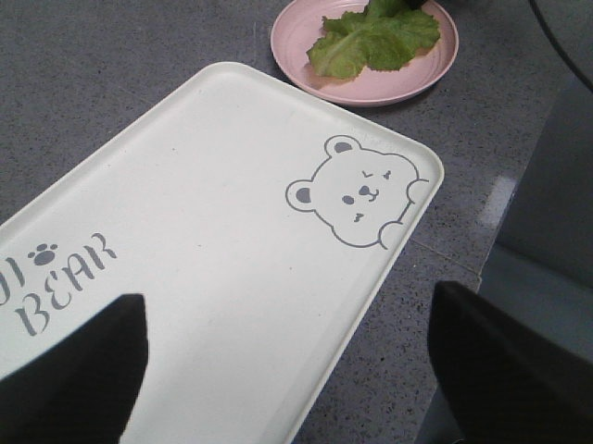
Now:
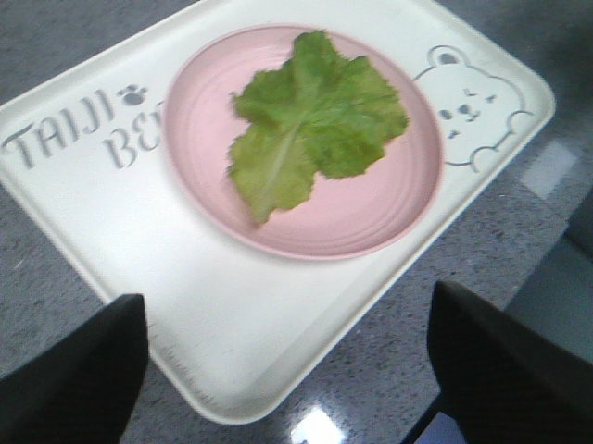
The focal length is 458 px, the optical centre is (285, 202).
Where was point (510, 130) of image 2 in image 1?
[408, 201]
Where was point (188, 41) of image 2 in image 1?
[91, 190]
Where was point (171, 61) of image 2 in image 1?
[76, 214]
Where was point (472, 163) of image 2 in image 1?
[379, 241]
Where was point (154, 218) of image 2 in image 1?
hidden
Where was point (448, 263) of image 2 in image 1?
[378, 348]
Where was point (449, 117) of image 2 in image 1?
[350, 202]
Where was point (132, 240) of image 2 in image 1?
hidden
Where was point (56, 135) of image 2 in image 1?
out of view
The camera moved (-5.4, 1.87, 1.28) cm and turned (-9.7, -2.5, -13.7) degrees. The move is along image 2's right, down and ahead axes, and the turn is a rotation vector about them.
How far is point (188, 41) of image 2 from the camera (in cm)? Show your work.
In image 1: (91, 190)
Lens distortion: small
Corrected for the turn = (91, 190) rotated by (9.7, 2.5, 13.7) degrees = (127, 69)
Parallax in x = 127 - 188 = -61 px
Pixels from centre = 127 - 285 = -158 px
Depth = (focal length * move right - pixels from centre * move ahead) / parallax = (458 * (-5.4) - (-158) * 1.28) / (-61) = (-2473.2 - (-202.24)) / (-61) = -2270.96 / (-61) = 37.2 cm
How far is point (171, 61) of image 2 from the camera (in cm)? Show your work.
In image 1: (76, 214)
Lens distortion: small
Corrected for the turn = (76, 214) rotated by (9.7, 2.5, 13.7) degrees = (108, 89)
Parallax in x = 108 - 171 = -63 px
Pixels from centre = 108 - 285 = -177 px
Depth = (focal length * move right - pixels from centre * move ahead) / parallax = (458 * (-5.4) - (-177) * 1.28) / (-63) = (-2473.2 - (-226.56)) / (-63) = -2246.64 / (-63) = 35.7 cm
